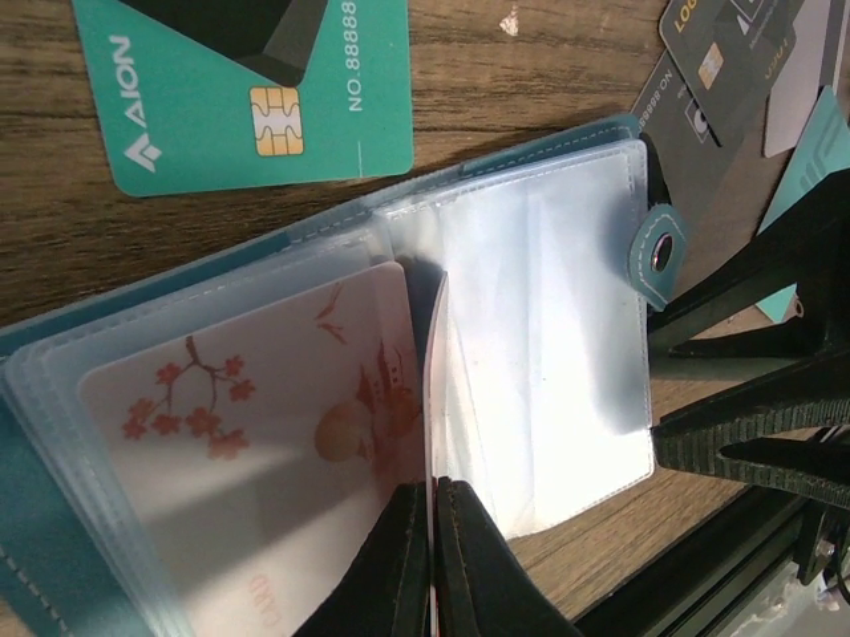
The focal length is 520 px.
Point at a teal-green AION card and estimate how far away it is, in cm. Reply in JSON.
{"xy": [253, 106], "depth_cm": 8.6}
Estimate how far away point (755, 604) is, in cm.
31.9
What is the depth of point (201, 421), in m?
0.084
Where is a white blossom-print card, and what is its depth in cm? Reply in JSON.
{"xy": [266, 438], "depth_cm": 9.0}
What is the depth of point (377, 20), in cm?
9.4
